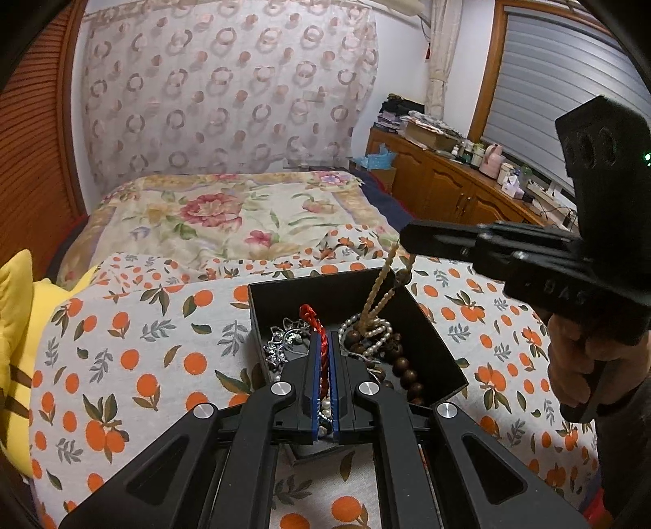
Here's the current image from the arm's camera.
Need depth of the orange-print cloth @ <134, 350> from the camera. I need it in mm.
About 171 mm
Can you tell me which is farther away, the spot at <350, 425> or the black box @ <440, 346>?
The black box @ <440, 346>
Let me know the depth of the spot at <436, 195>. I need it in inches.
About 58.3 in
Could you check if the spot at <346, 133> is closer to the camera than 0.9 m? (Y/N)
N
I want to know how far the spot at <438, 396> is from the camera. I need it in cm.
About 17.1 cm
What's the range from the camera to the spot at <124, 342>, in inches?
About 6.8 in
